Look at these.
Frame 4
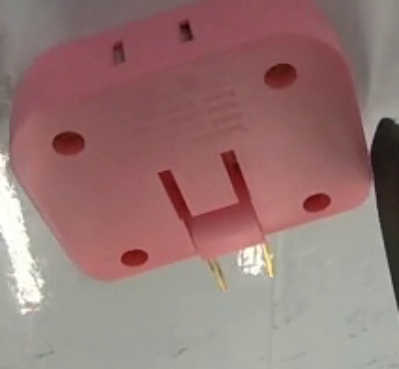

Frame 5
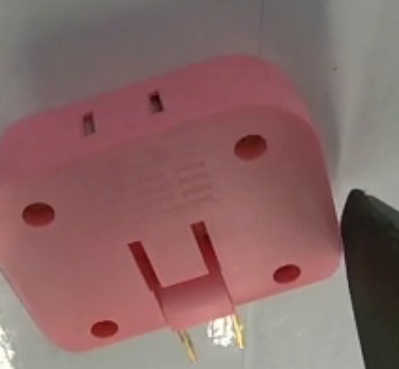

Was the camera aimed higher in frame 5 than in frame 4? yes
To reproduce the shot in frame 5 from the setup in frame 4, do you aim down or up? up
